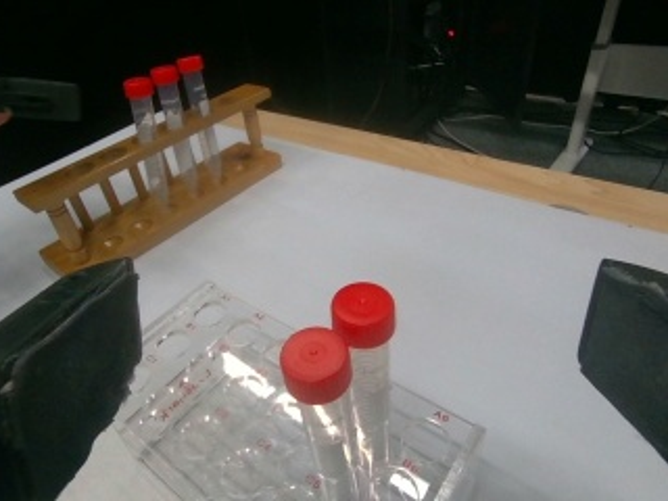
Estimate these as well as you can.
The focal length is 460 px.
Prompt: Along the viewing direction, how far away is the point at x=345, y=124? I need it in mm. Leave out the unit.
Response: 1718

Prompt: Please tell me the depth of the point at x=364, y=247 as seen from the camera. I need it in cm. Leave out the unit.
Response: 37.1

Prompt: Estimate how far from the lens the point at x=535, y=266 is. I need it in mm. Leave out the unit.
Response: 338

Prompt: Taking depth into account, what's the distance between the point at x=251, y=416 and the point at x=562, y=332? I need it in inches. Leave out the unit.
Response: 8.1

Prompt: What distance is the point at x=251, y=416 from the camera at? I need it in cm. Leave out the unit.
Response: 18.1

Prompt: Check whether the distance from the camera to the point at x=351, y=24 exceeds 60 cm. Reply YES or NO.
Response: YES

